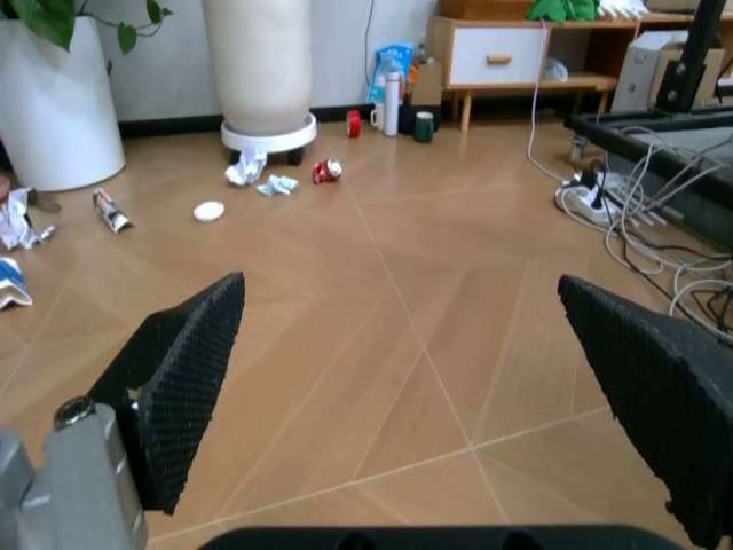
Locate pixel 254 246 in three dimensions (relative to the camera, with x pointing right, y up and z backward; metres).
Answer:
(-0.304, 0.065, -1.055)

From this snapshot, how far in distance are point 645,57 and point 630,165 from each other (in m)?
0.741

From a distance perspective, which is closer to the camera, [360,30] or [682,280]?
[682,280]

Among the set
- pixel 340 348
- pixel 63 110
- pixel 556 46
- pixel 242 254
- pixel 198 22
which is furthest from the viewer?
pixel 556 46

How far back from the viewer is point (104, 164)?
137.5cm

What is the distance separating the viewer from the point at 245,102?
134.8 cm

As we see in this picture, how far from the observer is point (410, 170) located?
1.483 m

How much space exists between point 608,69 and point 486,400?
1965mm

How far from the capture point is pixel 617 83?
73.63 inches

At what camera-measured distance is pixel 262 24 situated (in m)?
1.250

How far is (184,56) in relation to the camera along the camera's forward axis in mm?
1696

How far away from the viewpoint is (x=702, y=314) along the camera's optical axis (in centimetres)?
81.5

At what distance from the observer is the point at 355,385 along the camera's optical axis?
698mm

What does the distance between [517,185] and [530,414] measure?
89.4 cm

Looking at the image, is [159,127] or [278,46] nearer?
[278,46]

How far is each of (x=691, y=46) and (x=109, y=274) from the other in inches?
84.53

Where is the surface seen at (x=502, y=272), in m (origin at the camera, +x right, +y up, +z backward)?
(0.376, 0.010, -0.968)

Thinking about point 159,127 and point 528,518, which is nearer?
point 528,518

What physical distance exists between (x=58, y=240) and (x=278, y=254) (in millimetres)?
671

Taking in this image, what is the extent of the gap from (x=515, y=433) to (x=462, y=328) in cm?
22.5

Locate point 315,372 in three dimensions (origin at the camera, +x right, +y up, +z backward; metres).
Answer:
(-0.088, -0.141, -0.719)

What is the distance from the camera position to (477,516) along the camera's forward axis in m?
0.527

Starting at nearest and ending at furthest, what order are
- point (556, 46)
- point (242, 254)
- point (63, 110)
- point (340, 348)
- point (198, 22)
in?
point (340, 348)
point (242, 254)
point (63, 110)
point (198, 22)
point (556, 46)
